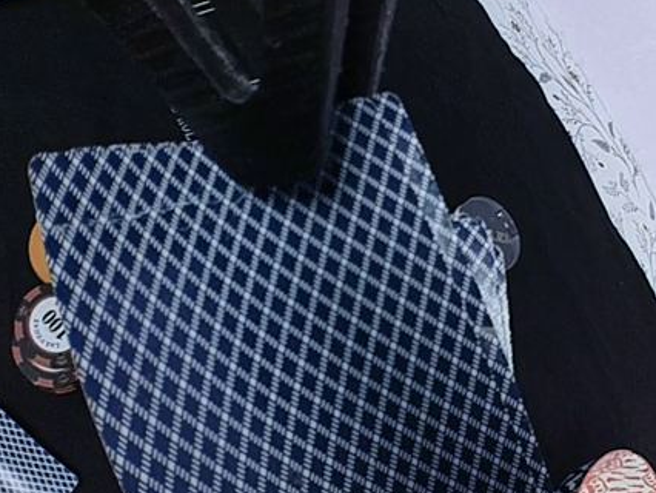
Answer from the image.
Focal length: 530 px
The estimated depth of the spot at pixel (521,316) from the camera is 37 centimetres.
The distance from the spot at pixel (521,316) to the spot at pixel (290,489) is 33 centimetres.
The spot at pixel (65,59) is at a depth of 29 centimetres.
